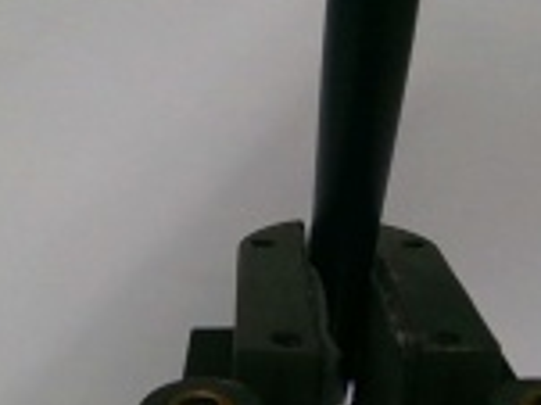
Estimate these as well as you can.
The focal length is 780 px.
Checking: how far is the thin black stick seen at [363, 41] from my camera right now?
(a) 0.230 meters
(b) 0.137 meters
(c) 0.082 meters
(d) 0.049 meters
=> (c) 0.082 meters
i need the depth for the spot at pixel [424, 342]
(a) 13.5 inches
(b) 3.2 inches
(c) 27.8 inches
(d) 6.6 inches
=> (b) 3.2 inches
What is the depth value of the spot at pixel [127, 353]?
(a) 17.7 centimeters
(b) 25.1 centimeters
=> (a) 17.7 centimeters
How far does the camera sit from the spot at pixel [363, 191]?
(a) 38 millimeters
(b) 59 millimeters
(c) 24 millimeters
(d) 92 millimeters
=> (d) 92 millimeters
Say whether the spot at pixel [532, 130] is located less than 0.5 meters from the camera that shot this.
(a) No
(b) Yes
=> (b) Yes
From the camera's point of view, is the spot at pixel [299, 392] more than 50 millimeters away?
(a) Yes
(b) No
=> (a) Yes
